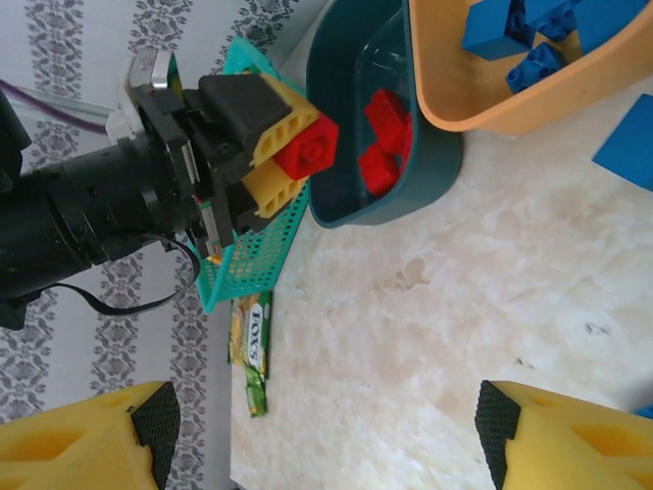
If the photo were cut vertically halfway between the small blue lego located at (543, 60) and the red lego located at (309, 153), would the small blue lego located at (543, 60) be on the left or right piece?
Answer:
Right
If a sheet slid horizontally across the camera's lens and covered the studded blue brick located at (497, 33) before the red lego located at (309, 153), which side did it come in from, left or right?
Answer:
Right
Is nudging the small blue lego located at (543, 60) to the right in the camera frame the way to close the gap between it and the gripper?
Answer:
No
If you cropped rows off the bottom of the photo one at a time, which of the small blue lego located at (543, 60) or the red lego located at (309, 153) would disappear first?
Answer:
The red lego
